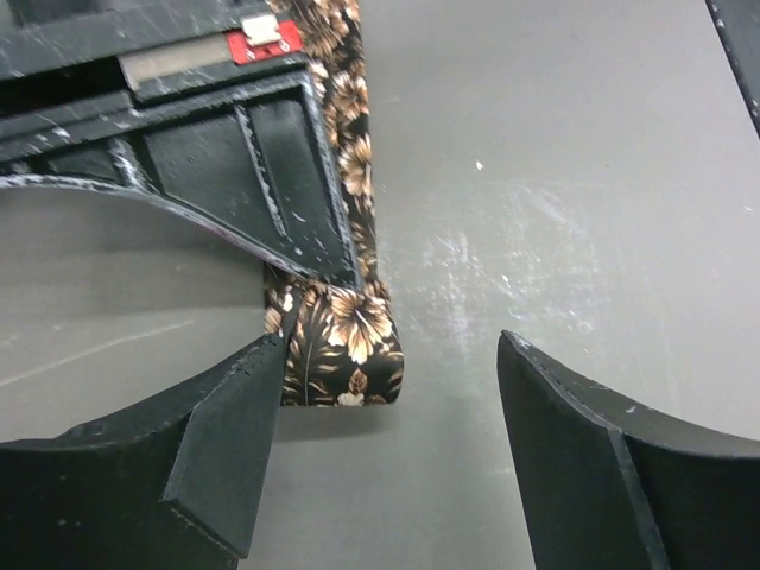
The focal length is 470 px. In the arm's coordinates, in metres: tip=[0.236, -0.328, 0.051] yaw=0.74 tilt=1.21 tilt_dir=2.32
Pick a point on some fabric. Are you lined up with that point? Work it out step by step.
Fabric: pixel (347, 356)
Going straight down, the gripper lands at: (390, 351)
Gap right in the image ~ -0.015 m
Gap up in the image ~ -0.002 m
Image right, in the arm's axes = (cos(yaw), sin(yaw)) = (cos(0.74), sin(0.74)) = (0.738, 0.674)
Image up, in the arm's axes = (-sin(yaw), cos(yaw)) = (-0.674, 0.738)
Move = gap right * image right + gap up * image up = -0.015 * (0.738, 0.674) + (-0.002) * (-0.674, 0.738) = (-0.010, -0.012) m
New position = tip + move = (0.236, -0.328) + (-0.010, -0.012) = (0.226, -0.340) m
Length of the move = sqrt((-0.010)**2 + (-0.012)**2) = 0.016 m
Lined up (within 0.02 m)? 0.016 < 0.02, so yes
